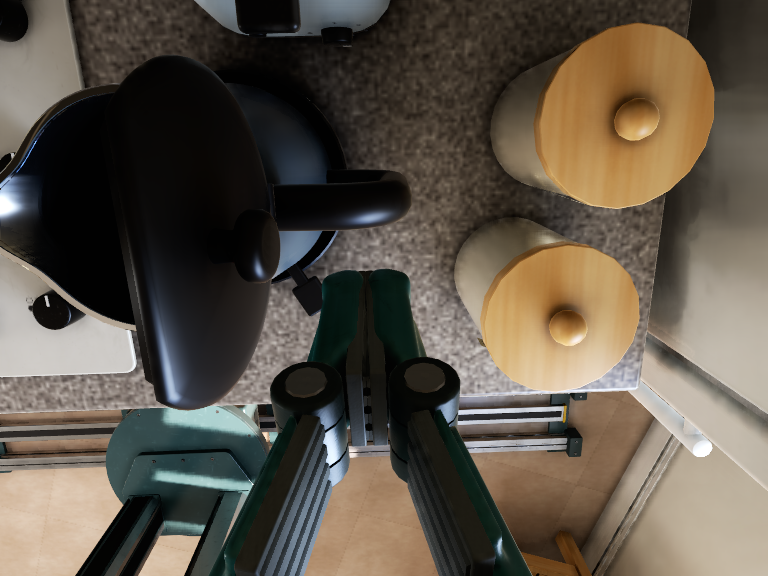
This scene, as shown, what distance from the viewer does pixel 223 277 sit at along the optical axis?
0.165 metres

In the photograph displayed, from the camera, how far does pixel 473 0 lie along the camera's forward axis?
39.9 centimetres

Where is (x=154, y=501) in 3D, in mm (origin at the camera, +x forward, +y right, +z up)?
(1300, -612, -569)

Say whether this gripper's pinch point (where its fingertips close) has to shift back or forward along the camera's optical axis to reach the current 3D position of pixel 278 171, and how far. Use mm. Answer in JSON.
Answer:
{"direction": "forward", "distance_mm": 127}

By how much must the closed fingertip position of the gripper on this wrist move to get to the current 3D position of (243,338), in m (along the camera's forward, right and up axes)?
(0.050, -0.049, -0.007)

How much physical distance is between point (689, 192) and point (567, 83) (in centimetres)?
26.3

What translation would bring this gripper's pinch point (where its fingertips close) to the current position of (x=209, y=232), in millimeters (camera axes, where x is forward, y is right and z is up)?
(20, -51, 30)

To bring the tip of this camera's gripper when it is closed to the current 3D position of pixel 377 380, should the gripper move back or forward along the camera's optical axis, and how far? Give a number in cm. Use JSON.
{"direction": "back", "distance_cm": 3.1}

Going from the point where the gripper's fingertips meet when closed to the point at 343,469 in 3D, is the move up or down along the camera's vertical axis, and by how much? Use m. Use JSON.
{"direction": "down", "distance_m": 0.028}

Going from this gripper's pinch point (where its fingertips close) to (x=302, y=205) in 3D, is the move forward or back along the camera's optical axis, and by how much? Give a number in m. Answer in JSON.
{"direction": "forward", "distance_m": 0.103}

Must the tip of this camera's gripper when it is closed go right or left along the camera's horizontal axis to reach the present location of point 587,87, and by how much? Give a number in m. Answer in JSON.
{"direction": "right", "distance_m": 0.126}

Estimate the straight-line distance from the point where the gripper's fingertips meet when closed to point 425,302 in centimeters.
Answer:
34.0

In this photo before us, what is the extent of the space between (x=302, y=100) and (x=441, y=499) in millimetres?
377

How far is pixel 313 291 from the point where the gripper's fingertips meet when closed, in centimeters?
29.4

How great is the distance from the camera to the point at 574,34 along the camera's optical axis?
40.8 cm

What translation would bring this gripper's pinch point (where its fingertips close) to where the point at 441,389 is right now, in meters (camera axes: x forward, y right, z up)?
(-0.039, 0.016, -0.008)

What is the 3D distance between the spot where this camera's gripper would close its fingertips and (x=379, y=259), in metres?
0.326

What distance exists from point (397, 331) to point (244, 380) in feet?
1.351

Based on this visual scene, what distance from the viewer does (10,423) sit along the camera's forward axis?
1.525 m

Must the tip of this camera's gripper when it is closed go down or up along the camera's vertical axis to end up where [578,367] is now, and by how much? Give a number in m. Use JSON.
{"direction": "down", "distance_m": 0.044}
